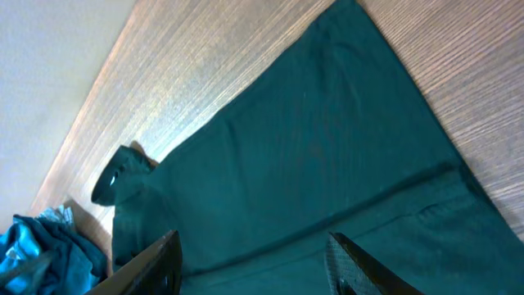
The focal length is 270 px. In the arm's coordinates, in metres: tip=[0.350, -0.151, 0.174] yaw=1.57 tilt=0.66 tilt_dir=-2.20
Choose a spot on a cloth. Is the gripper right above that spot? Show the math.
Cloth: pixel (324, 156)
Spot straight below the gripper: (364, 174)
Gap right in the picture ≈ -0.040 m
Gap up in the picture ≈ 0.015 m
Picture right, in the arm's axes = (cos(yaw), sin(yaw)) = (cos(1.57), sin(1.57)) = (0.001, 1.000)
Picture up, in the arm's axes = (-sin(yaw), cos(yaw)) = (-1.000, 0.001)
Move = gap right × picture right + gap up × picture up = -0.040 × (0.001, 1.000) + 0.015 × (-1.000, 0.001) = (-0.015, -0.040) m
Target = tip + move = (0.350, -0.151) + (-0.015, -0.040) = (0.335, -0.191) m
Length of the move = √((-0.015)² + (-0.040)²) = 0.043 m
Lined up (within 0.02 m)? 0.043 ≥ 0.02, so no
